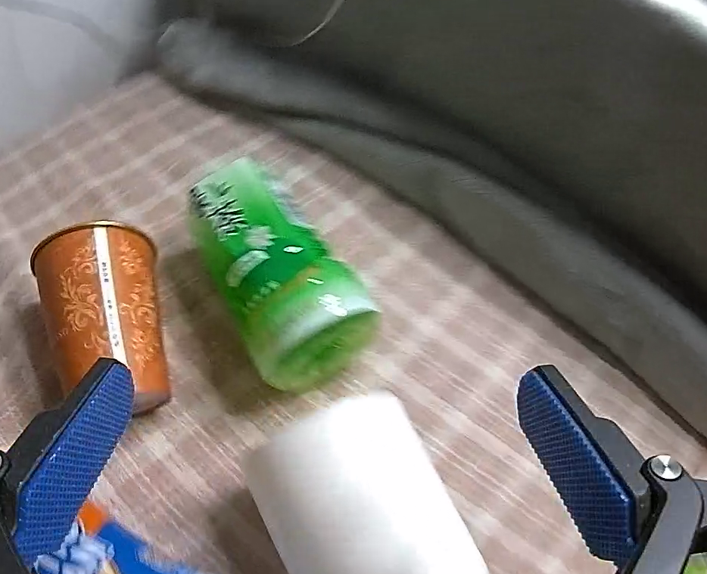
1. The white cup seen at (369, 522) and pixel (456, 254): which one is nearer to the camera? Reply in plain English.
Closer: the white cup seen at (369, 522)
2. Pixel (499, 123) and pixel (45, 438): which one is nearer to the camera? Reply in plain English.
Closer: pixel (45, 438)
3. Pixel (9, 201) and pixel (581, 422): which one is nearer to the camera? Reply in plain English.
Closer: pixel (581, 422)
